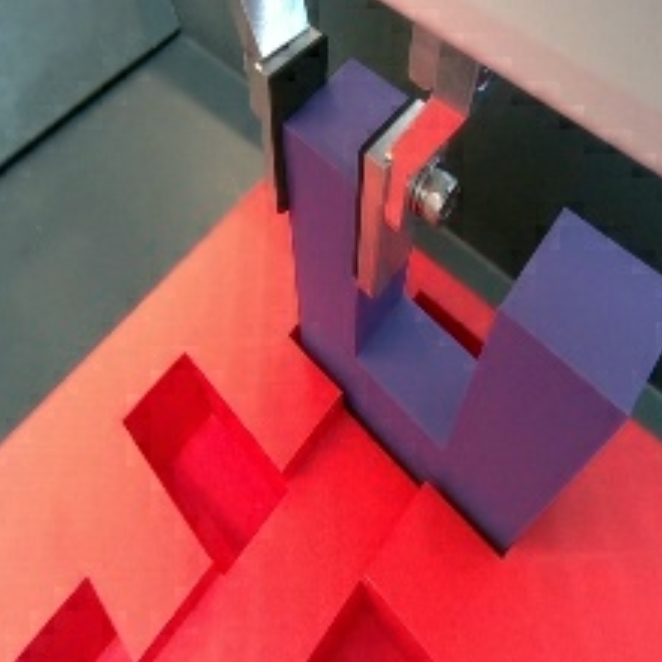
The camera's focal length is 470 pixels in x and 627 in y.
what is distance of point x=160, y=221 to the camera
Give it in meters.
0.310 m.

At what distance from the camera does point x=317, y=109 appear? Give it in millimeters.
136 mm.

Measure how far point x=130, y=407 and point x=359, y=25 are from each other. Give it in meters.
0.210 m.

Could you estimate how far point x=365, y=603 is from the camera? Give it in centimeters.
19.2 cm.

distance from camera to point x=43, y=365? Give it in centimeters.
26.7 cm.

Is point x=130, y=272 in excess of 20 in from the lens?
No.

